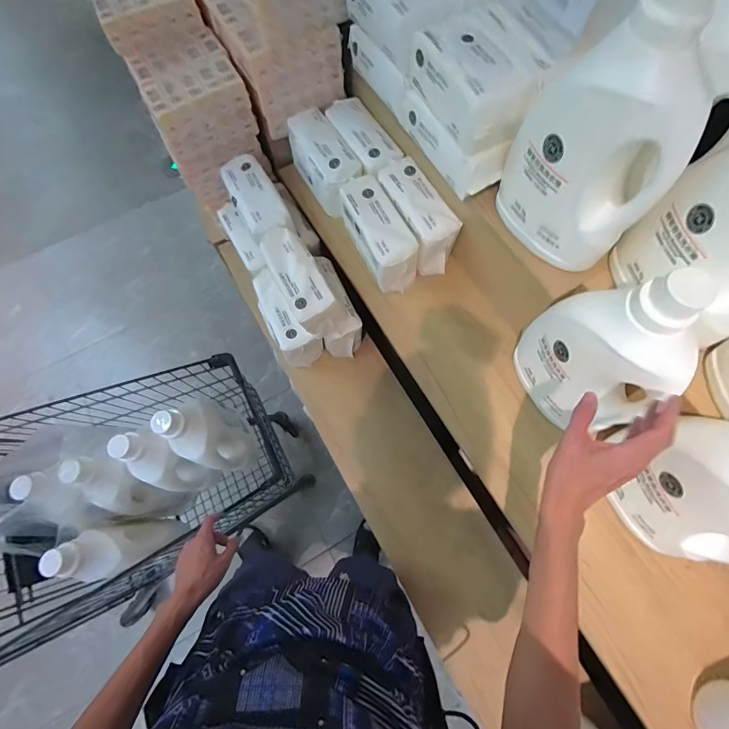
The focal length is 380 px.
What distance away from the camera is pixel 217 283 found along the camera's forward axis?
166.0cm

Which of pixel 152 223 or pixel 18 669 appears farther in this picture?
pixel 152 223

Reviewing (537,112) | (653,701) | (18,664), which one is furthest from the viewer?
(18,664)

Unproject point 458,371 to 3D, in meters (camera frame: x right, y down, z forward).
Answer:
(0.169, 0.012, 0.684)

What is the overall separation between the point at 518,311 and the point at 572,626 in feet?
1.486

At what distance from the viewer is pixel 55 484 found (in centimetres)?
77.1

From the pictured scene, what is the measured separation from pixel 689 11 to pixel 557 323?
321mm

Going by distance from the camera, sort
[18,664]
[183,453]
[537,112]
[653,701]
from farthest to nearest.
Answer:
[18,664] → [183,453] → [653,701] → [537,112]

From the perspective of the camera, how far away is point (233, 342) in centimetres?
157.7

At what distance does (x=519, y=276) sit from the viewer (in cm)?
61.8

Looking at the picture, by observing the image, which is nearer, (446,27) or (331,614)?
(331,614)

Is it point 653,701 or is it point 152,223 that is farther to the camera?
point 152,223

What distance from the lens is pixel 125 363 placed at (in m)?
1.611

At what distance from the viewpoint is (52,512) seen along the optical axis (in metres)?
0.760

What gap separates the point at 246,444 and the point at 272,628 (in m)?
0.576

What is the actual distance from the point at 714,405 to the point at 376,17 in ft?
2.445

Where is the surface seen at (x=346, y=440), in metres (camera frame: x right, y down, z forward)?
(-0.037, 0.156, 0.778)

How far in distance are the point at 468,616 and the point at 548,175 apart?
0.723 m

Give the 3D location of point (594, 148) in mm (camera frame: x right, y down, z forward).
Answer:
(257, -241, 423)

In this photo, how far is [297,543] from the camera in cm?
133.5

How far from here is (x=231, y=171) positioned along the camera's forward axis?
2.481 feet

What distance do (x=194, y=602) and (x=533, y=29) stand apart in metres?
0.923

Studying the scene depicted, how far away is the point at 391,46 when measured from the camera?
0.592 m
